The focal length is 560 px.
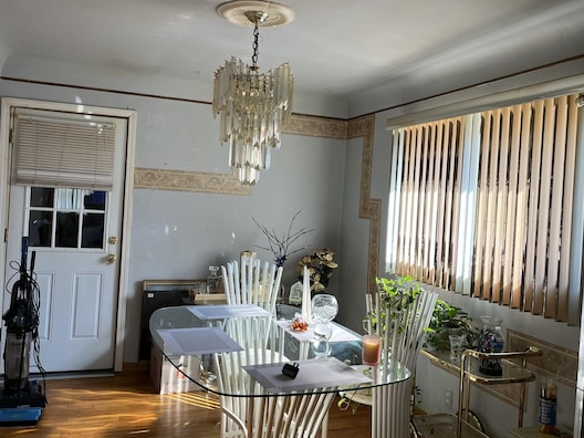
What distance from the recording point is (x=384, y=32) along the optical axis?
124 inches

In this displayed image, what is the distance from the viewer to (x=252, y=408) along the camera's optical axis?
97.8 inches

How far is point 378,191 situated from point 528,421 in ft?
6.95

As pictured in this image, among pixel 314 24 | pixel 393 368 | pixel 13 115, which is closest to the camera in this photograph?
pixel 393 368

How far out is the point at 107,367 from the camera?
473 centimetres

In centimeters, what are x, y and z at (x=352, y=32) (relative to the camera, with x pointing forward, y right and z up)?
(319, 35, 107)

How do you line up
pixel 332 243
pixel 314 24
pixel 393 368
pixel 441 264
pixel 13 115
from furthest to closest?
pixel 332 243 > pixel 13 115 > pixel 441 264 > pixel 314 24 > pixel 393 368

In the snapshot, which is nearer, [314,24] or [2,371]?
[314,24]

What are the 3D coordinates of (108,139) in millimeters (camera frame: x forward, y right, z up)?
(4606, -1507, 652)

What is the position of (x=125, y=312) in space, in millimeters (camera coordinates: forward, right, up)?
(4717, -1390, -779)

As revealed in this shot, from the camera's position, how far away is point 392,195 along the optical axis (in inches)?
172

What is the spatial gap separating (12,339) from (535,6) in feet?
12.6

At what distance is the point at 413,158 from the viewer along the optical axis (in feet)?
13.5

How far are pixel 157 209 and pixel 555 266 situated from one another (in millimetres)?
3153

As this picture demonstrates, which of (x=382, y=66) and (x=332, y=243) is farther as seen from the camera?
(x=332, y=243)

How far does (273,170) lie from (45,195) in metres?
1.92

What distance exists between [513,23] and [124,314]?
3.62 m

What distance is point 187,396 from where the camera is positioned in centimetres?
428

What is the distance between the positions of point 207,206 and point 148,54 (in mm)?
1429

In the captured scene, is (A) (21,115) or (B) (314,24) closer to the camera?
(B) (314,24)

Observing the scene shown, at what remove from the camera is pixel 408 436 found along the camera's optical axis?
279 centimetres

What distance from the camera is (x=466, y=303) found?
3.51 m

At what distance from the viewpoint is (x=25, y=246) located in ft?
13.0
